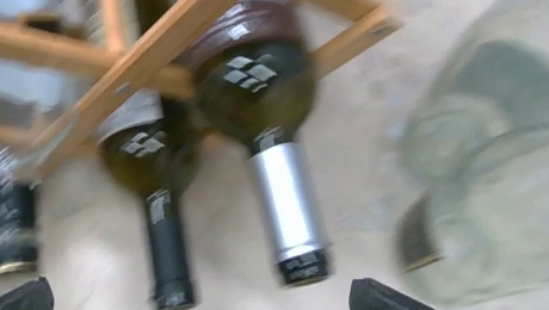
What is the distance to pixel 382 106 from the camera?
0.465m

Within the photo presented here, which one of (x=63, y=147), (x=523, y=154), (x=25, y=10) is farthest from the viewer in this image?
(x=63, y=147)

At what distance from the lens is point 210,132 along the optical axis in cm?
36.9

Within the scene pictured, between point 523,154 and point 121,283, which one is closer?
point 523,154

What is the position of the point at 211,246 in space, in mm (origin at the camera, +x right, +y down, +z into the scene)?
(-52, 74, 417)

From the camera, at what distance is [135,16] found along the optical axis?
1.119 feet

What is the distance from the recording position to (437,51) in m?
0.487

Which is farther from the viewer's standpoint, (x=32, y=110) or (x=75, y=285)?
(x=75, y=285)

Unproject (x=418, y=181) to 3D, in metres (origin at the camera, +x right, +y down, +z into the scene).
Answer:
(0.115, 0.022, 0.441)

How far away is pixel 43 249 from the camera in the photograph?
412 millimetres

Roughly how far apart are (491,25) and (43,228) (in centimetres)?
36.2

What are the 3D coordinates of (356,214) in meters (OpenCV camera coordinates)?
(0.064, 0.048, 0.430)

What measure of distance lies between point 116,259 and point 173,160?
0.412ft

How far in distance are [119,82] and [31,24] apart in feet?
0.260

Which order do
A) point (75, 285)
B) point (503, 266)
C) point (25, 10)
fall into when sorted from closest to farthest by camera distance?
1. point (503, 266)
2. point (25, 10)
3. point (75, 285)

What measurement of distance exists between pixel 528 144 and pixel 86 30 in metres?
0.291

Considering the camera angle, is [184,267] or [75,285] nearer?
[184,267]

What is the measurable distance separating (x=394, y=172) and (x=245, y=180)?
0.123 m

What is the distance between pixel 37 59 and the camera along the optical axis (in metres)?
0.258

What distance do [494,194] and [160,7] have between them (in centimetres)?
23.3

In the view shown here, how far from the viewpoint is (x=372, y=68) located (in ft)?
1.574

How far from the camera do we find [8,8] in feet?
0.982

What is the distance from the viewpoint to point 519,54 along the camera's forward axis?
0.291 m
